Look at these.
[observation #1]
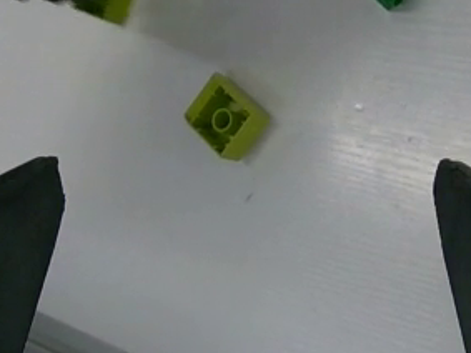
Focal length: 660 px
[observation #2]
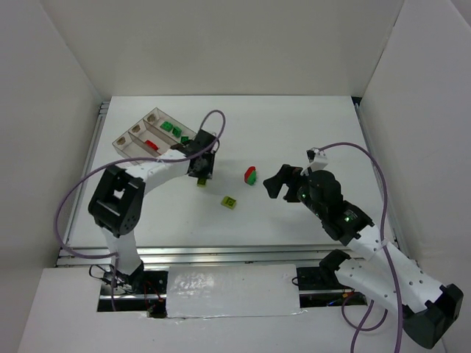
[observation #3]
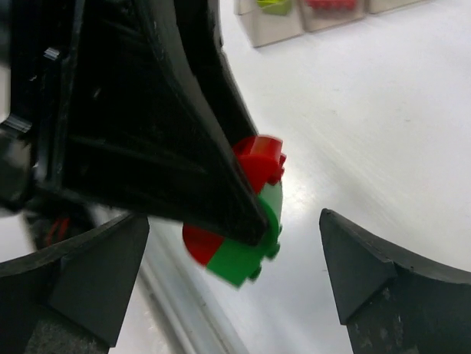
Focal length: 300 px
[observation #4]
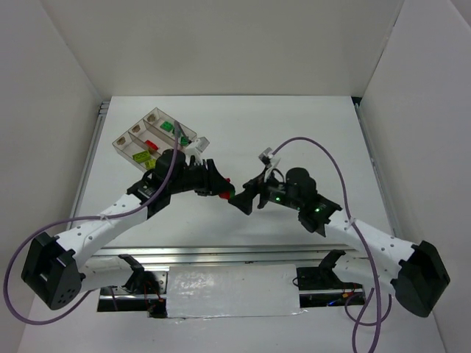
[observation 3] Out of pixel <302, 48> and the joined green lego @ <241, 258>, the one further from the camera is pixel <302, 48>.
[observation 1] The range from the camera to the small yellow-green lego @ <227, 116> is 38 centimetres.
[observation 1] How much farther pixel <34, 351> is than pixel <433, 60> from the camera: 13 centimetres.
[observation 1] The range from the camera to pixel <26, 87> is 50 centimetres.
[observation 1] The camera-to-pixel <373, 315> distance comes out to 33 centimetres.
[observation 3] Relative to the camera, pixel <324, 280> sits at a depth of 29 centimetres.
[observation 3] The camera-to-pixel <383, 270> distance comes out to 8 centimetres.
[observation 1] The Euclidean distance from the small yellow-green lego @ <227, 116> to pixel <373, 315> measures 13 centimetres.
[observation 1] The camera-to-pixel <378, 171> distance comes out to 34 centimetres.
